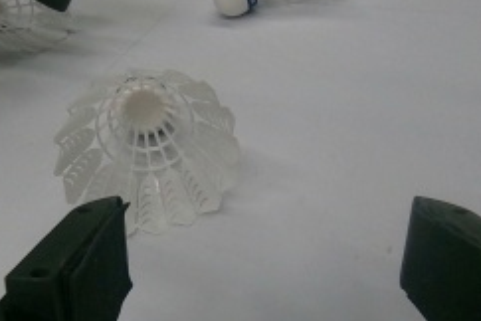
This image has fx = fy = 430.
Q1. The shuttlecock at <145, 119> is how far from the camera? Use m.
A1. 0.162

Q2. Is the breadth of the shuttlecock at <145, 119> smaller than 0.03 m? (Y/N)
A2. N

